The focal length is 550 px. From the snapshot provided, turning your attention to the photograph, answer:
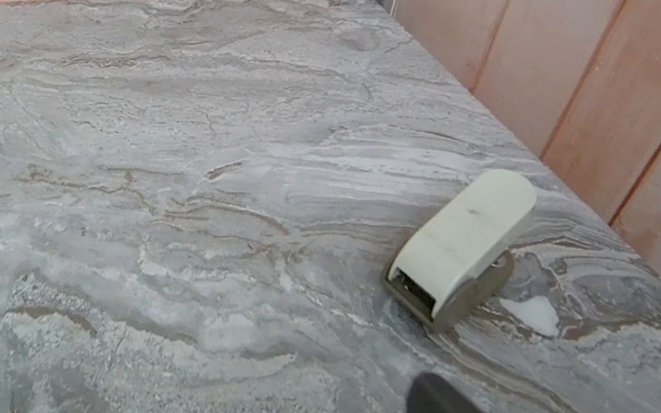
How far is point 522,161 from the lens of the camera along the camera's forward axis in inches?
14.22

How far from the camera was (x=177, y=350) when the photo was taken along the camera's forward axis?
225 mm

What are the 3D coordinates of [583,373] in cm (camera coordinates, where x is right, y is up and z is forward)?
(8.9, -5.5, 27.0)

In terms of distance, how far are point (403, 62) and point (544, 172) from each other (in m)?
0.115

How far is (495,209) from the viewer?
260 mm

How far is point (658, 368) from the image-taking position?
0.921ft

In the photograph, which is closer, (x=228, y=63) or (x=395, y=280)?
(x=395, y=280)

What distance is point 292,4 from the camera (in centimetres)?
46.1

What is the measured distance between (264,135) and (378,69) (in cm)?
11.7

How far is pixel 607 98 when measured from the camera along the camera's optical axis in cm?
37.4

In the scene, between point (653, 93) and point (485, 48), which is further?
point (485, 48)

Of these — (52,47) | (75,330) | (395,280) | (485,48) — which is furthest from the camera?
(485,48)

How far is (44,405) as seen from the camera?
0.197 metres

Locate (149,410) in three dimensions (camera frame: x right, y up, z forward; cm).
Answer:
(-6.6, -6.9, 20.8)

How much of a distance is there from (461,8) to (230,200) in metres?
0.265

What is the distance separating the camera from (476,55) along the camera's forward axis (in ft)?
1.489

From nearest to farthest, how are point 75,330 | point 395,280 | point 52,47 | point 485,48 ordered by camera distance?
point 75,330, point 395,280, point 52,47, point 485,48

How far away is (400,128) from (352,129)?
0.030 m

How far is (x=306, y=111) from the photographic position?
0.352 m

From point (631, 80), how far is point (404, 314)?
0.623 feet

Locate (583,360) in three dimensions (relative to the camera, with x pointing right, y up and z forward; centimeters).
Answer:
(9.0, -5.1, 27.4)

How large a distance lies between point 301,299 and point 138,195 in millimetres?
92

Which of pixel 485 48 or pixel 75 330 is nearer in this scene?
pixel 75 330
